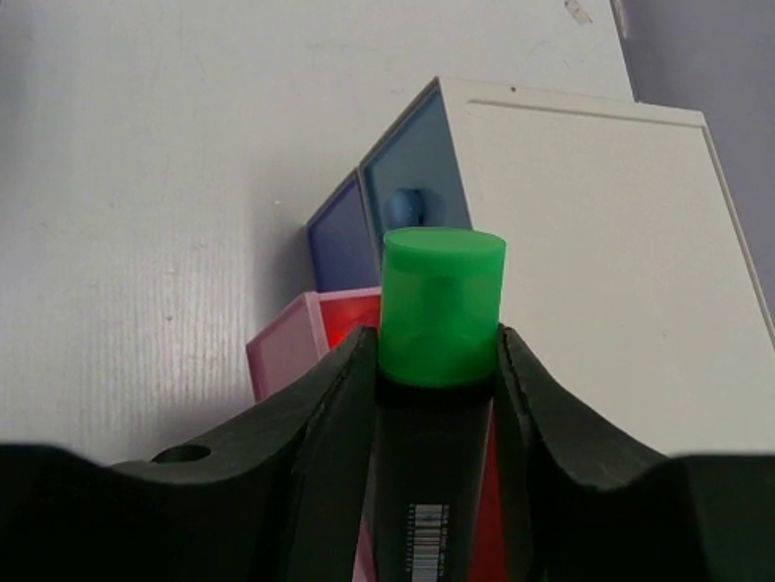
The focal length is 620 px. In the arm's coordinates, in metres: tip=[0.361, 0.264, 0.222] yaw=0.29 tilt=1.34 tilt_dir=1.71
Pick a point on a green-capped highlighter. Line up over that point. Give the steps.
Green-capped highlighter: pixel (441, 271)
Where the gripper would land: (435, 343)
Error right in the image ≈ -0.014 m
Error up in the image ≈ 0.006 m
Image right, in the arm's axes = (cos(yaw), sin(yaw)) = (cos(0.29), sin(0.29)) = (0.958, 0.286)
Image up, in the arm's axes = (-sin(yaw), cos(yaw)) = (-0.286, 0.958)
Move = error right * image right + error up * image up = -0.014 * (0.958, 0.286) + 0.006 * (-0.286, 0.958) = (-0.015, 0.002) m
New position = tip + move = (0.361, 0.264) + (-0.015, 0.002) = (0.346, 0.266) m
Distance to move = sqrt((-0.015)^2 + 0.002^2) = 0.015 m
Lined up to begin with (within 0.02 m)? 0.015 < 0.02, so yes
